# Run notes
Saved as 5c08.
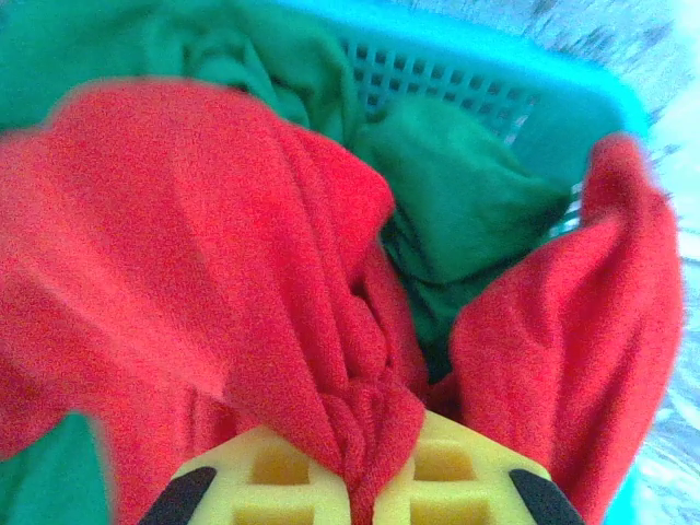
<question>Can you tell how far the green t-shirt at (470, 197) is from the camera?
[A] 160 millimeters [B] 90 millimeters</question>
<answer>[A] 160 millimeters</answer>
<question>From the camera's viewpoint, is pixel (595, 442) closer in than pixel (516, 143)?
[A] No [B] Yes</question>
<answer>[B] Yes</answer>
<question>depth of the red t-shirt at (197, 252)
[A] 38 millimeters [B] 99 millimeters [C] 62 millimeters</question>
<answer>[B] 99 millimeters</answer>
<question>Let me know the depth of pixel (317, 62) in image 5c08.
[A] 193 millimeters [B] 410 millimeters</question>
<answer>[A] 193 millimeters</answer>
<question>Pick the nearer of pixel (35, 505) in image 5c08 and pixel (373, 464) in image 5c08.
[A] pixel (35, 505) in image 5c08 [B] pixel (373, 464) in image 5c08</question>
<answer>[B] pixel (373, 464) in image 5c08</answer>
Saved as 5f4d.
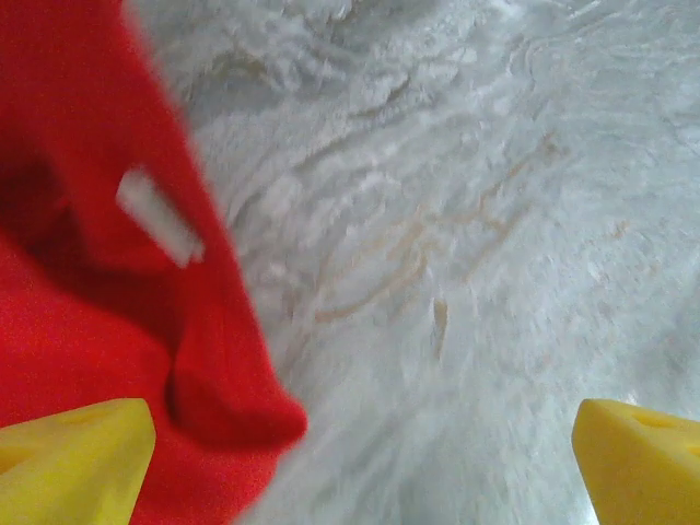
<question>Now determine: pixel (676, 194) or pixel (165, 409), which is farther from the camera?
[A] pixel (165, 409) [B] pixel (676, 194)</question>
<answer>[B] pixel (676, 194)</answer>
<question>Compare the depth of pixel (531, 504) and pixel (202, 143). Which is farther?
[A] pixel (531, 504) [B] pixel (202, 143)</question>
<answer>[B] pixel (202, 143)</answer>
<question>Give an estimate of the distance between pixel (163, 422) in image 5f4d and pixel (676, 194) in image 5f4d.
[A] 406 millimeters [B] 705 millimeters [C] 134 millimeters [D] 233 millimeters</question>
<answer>[D] 233 millimeters</answer>
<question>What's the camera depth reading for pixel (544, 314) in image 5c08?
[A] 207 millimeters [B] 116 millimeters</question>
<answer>[B] 116 millimeters</answer>
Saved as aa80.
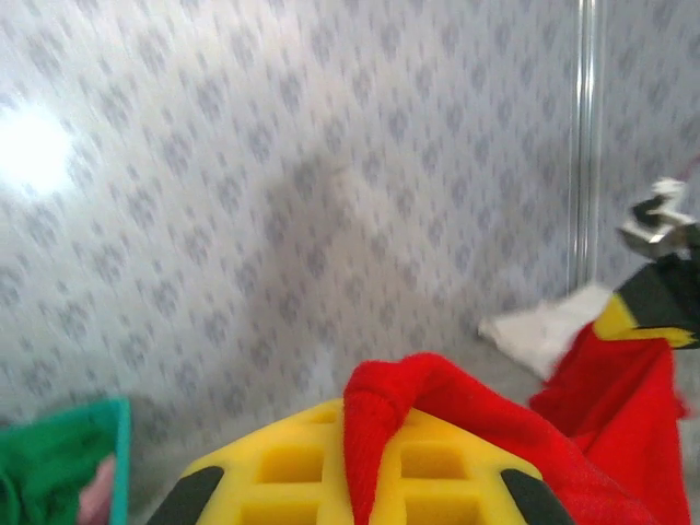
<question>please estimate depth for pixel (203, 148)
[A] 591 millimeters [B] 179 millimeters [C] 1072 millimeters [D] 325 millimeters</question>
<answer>[A] 591 millimeters</answer>
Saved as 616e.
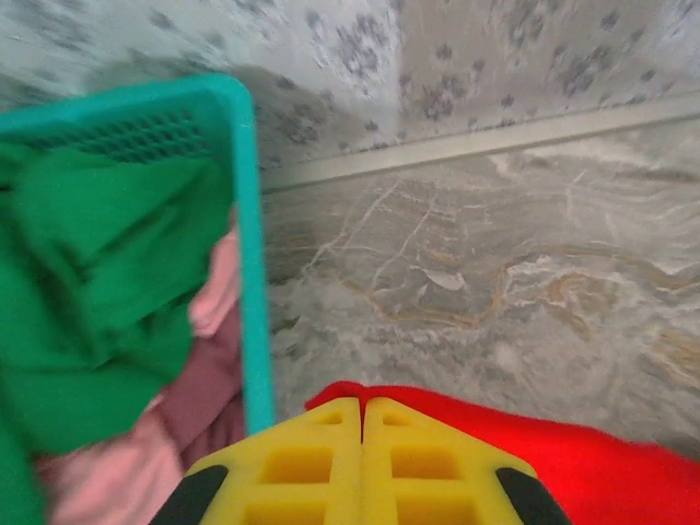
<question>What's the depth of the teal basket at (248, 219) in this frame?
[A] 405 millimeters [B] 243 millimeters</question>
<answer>[B] 243 millimeters</answer>
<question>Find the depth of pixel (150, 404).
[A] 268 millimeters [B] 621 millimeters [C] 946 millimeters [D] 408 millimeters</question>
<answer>[A] 268 millimeters</answer>
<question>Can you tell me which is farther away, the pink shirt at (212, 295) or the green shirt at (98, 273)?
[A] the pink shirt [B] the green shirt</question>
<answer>[A] the pink shirt</answer>
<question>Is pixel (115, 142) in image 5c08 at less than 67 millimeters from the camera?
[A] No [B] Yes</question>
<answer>[A] No</answer>
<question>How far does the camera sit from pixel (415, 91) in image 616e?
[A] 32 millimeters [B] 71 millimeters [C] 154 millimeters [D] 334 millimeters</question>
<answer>[D] 334 millimeters</answer>
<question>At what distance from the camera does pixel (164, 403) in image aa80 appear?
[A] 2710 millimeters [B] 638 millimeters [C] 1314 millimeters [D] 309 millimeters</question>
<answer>[B] 638 millimeters</answer>
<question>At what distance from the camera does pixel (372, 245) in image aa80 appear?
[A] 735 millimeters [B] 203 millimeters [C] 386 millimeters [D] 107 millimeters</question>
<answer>[A] 735 millimeters</answer>
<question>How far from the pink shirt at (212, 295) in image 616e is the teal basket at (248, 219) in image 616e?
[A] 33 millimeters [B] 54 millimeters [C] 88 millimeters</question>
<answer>[B] 54 millimeters</answer>
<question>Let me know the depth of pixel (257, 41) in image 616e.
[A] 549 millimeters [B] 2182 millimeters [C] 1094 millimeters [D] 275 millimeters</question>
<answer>[D] 275 millimeters</answer>
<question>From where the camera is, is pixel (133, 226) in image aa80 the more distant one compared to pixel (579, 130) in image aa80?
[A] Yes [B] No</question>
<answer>[B] No</answer>
